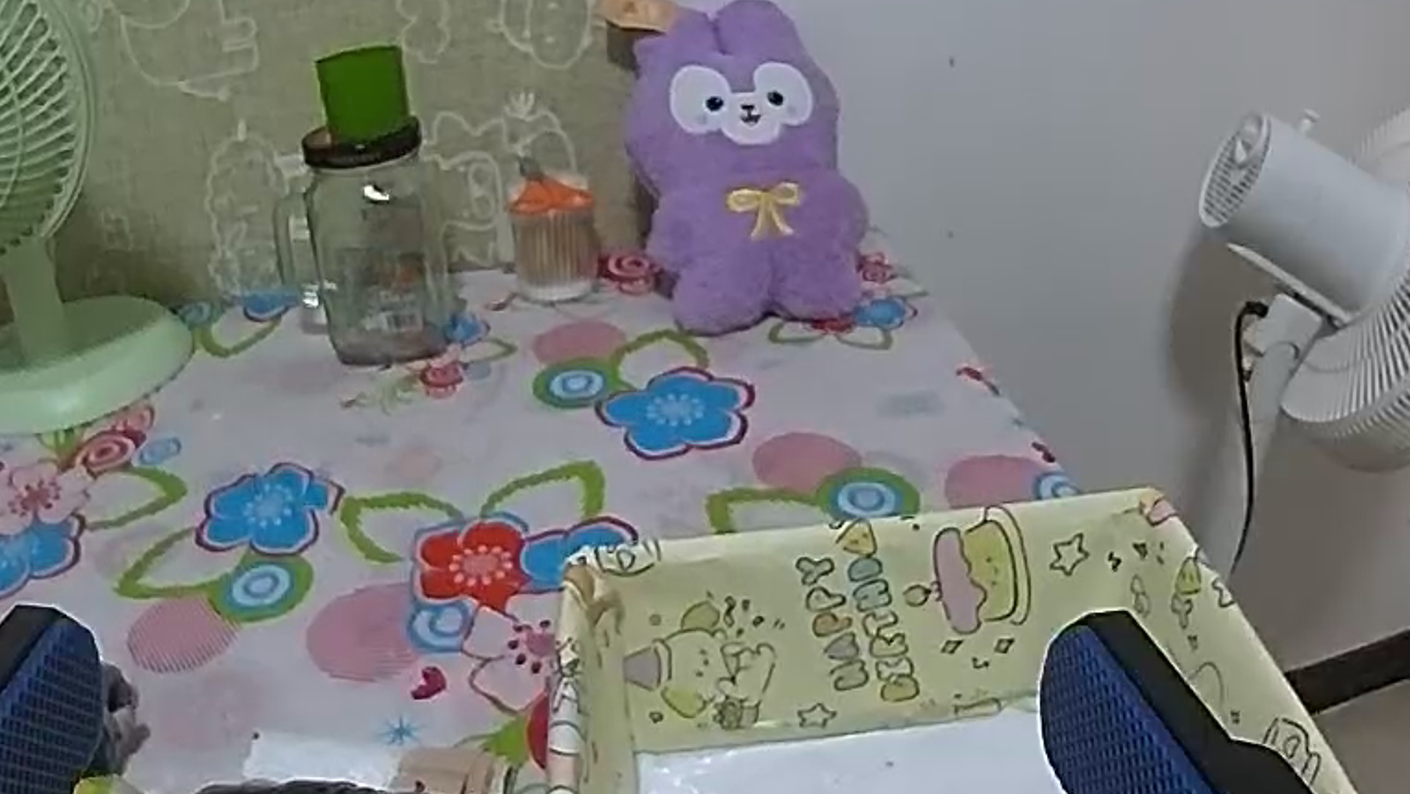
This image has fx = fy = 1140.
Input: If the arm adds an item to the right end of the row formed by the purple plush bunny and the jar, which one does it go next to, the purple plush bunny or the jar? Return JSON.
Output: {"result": "the purple plush bunny"}
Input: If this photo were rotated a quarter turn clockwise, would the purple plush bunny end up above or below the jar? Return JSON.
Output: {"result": "below"}
